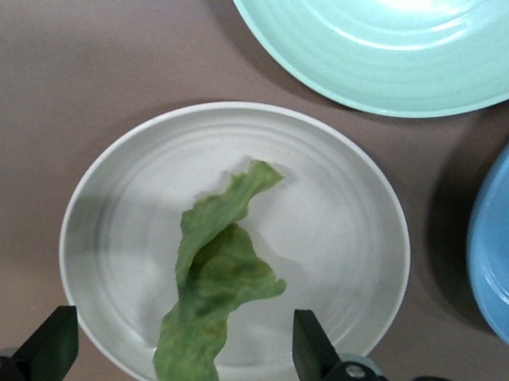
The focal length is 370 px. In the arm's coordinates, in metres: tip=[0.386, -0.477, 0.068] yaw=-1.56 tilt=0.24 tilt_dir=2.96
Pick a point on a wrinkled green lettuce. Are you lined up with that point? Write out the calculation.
Wrinkled green lettuce: at (221, 274)
Spot straight below the gripper: (193, 282)
Error right in the image ≈ 0.016 m
Error up in the image ≈ 0.003 m
Image right, in the arm's axes = (cos(yaw), sin(yaw)) = (cos(-1.56), sin(-1.56)) = (0.011, -1.000)
Image up, in the arm's axes = (-sin(yaw), cos(yaw)) = (1.000, 0.011)
Move = error right × image right + error up × image up = 0.016 × (0.011, -1.000) + 0.003 × (1.000, 0.011) = (0.003, -0.016) m
New position = tip + move = (0.386, -0.477) + (0.003, -0.016) = (0.389, -0.493) m
Distance to move = √(0.003² + (-0.016)²) = 0.016 m
Lined up (within 0.02 m)? 0.016 < 0.02, so yes
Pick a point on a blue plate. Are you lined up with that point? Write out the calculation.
Blue plate: at (488, 227)
Spot straight below the gripper: (193, 282)
Error right in the image ≈ 0.165 m
Error up in the image ≈ 0.023 m
Image right, in the arm's axes = (cos(yaw), sin(yaw)) = (cos(-1.56), sin(-1.56)) = (0.011, -1.000)
Image up, in the arm's axes = (-sin(yaw), cos(yaw)) = (1.000, 0.011)
Move = error right × image right + error up × image up = 0.165 × (0.011, -1.000) + 0.023 × (1.000, 0.011) = (0.025, -0.165) m
New position = tip + move = (0.386, -0.477) + (0.025, -0.165) = (0.411, -0.642) m
Distance to move = √(0.025² + (-0.165)²) = 0.167 m
Lined up (within 0.02 m)? 0.167 ≥ 0.02, so no
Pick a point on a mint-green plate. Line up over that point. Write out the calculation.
Mint-green plate: at (390, 37)
Spot straight below the gripper: (193, 282)
Error right in the image ≈ 0.098 m
Error up in the image ≈ 0.123 m
Image right, in the arm's axes = (cos(yaw), sin(yaw)) = (cos(-1.56), sin(-1.56)) = (0.011, -1.000)
Image up, in the arm's axes = (-sin(yaw), cos(yaw)) = (1.000, 0.011)
Move = error right × image right + error up × image up = 0.098 × (0.011, -1.000) + 0.123 × (1.000, 0.011) = (0.124, -0.097) m
New position = tip + move = (0.386, -0.477) + (0.124, -0.097) = (0.510, -0.574) m
Distance to move = √(0.124² + (-0.097)²) = 0.157 m
Lined up to begin with (within 0.02 m)? 0.157 ≥ 0.02, so no
